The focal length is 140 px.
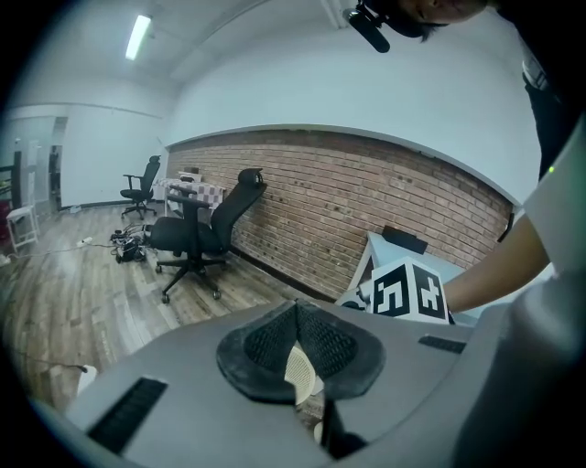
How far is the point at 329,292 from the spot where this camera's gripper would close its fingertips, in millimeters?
1204

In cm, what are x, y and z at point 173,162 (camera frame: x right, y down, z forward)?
(-264.1, -153.1, 226.6)

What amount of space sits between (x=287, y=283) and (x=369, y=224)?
0.936m

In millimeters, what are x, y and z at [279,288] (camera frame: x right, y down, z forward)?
(-138, 539, 1258)

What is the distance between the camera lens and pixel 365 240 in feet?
3.215

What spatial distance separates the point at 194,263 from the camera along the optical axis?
3.172 feet

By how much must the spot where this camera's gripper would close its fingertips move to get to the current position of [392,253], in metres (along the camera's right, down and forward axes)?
(0.417, 0.041, 0.415)

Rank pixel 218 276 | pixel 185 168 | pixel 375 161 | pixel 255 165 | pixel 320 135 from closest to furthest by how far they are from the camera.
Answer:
1. pixel 375 161
2. pixel 320 135
3. pixel 218 276
4. pixel 255 165
5. pixel 185 168

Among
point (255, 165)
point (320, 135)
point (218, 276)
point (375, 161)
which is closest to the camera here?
point (375, 161)

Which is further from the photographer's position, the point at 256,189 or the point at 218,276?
the point at 218,276

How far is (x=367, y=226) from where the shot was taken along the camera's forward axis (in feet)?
3.149

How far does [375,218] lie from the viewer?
0.926 m

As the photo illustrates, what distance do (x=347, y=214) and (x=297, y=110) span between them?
94.3 cm

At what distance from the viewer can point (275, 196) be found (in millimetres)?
1268

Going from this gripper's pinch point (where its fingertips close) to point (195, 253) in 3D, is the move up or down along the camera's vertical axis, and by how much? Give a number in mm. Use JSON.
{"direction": "down", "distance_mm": 82}

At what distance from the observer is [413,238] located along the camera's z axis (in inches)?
25.91

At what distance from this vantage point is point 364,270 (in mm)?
987

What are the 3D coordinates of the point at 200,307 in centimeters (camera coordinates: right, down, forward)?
(-66.6, 53.8, 79.8)

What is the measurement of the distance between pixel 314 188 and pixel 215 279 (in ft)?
3.852

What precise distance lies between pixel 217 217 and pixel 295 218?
683 mm

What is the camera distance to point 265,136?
3.980 feet

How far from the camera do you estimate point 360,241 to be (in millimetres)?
999

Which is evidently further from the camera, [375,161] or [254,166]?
[254,166]

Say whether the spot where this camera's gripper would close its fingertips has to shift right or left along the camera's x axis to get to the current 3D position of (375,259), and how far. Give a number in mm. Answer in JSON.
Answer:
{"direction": "right", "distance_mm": 271}

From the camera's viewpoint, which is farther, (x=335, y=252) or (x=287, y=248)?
(x=287, y=248)

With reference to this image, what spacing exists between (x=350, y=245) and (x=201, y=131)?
7.741ft

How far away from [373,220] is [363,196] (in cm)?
19.7
